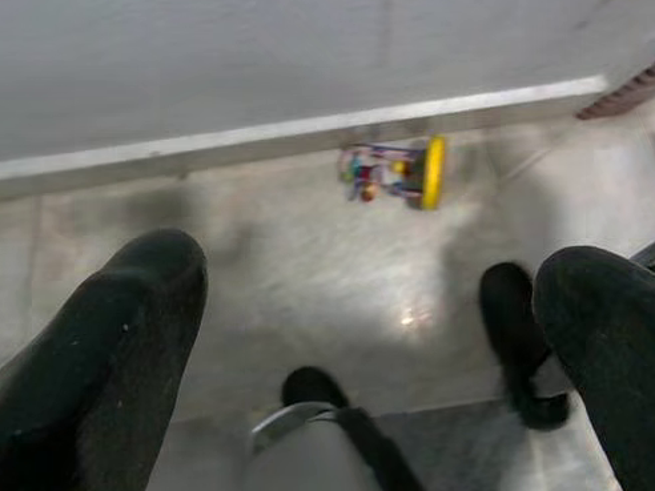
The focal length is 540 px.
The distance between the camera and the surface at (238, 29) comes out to 40.3 centimeters.
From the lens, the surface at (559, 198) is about 68.2 centimeters away.
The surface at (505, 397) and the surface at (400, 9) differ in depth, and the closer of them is the surface at (400, 9).
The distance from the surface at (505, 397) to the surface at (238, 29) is 51.1 centimeters.
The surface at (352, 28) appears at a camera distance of 42.3 centimeters.
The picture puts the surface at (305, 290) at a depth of 67.0 centimeters.
